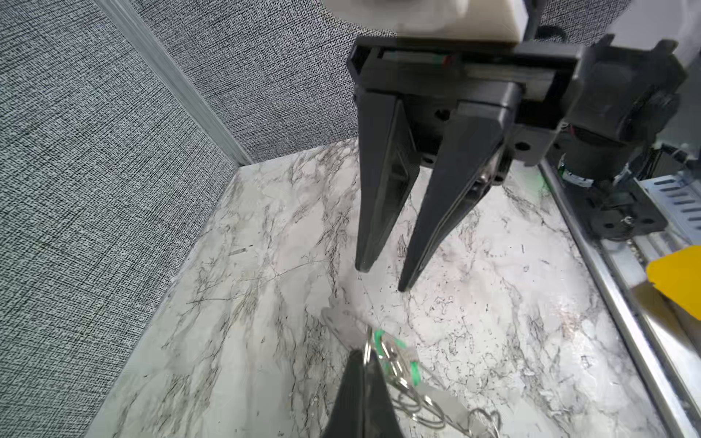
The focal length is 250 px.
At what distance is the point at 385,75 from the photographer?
0.11 m

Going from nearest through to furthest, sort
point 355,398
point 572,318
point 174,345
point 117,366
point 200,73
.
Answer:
point 355,398 < point 572,318 < point 174,345 < point 117,366 < point 200,73

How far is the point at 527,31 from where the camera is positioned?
10.5cm

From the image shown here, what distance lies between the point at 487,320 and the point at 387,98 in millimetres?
268

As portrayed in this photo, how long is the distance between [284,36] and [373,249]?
1.914ft

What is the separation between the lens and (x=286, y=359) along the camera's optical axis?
0.34 meters

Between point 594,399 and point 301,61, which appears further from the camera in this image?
point 301,61

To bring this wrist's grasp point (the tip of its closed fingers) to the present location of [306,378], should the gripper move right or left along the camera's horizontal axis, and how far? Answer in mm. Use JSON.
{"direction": "left", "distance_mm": 69}

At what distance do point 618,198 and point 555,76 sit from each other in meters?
0.31

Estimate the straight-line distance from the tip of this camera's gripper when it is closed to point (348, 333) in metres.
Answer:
0.24

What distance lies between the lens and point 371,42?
11.7 cm

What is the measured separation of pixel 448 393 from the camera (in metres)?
0.25

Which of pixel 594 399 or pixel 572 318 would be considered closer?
pixel 594 399

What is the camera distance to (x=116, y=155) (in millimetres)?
492

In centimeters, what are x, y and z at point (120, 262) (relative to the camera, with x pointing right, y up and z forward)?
(-46.7, -6.8, 47.5)

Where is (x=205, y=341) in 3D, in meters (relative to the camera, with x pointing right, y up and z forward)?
(-0.253, -0.177, 0.398)

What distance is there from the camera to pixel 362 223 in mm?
119

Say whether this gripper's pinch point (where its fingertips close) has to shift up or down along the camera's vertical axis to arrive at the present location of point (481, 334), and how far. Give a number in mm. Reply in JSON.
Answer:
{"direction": "down", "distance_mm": 64}

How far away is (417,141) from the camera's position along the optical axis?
0.14 meters

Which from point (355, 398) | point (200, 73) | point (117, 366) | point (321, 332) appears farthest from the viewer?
point (200, 73)

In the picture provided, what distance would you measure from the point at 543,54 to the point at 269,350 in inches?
15.64

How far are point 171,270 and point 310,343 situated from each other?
42.2cm

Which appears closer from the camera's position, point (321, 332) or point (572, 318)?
point (572, 318)

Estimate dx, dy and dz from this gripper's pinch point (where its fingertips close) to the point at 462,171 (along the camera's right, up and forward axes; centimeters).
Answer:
(4.1, 7.1, 0.3)

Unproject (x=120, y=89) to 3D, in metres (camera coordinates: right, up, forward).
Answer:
(-0.503, 0.264, 0.512)

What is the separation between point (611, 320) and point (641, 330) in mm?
21

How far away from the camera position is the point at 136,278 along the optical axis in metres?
0.49
